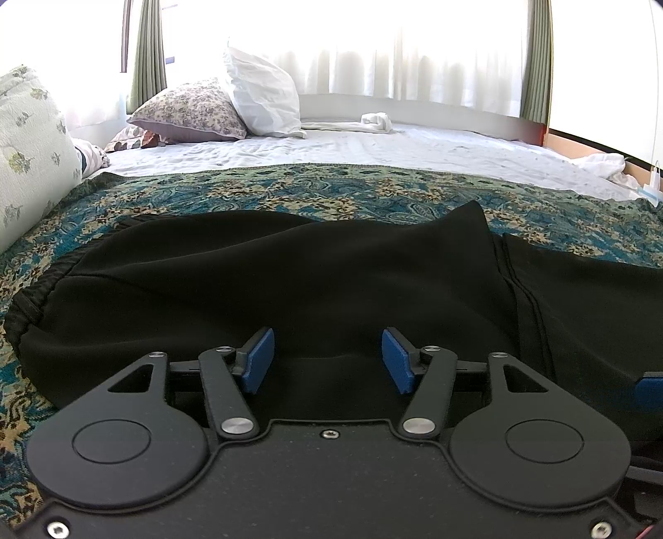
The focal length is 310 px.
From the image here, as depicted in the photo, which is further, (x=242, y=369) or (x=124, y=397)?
(x=242, y=369)

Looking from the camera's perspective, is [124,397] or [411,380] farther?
[411,380]

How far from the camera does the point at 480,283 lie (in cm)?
17.8

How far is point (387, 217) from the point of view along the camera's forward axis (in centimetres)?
32.1

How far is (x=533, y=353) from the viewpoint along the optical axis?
132mm

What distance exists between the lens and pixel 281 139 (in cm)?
83.6

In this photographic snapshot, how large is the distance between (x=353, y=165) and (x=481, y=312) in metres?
0.414

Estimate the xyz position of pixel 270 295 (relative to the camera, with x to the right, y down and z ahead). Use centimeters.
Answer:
(-3.2, 1.8, 16.6)

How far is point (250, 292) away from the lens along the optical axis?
0.165 metres

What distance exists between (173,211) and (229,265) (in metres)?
0.217

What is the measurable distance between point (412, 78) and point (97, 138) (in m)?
1.603

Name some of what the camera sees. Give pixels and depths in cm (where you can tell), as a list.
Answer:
- elastic waistband (37, 290)
- blue-green patterned bedspread (332, 195): 37.8 cm
- floral folded duvet (25, 145)
- small white cloth roll (377, 120): 110.0 cm
- white sheet (414, 145)

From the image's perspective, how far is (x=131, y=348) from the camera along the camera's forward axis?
126 mm

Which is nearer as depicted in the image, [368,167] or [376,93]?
[368,167]

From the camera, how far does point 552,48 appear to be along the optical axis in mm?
1055

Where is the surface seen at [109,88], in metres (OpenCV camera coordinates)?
(-1.113, -0.875, 1.076)

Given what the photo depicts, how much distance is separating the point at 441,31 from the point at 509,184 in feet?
4.281

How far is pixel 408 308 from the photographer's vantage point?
165 millimetres
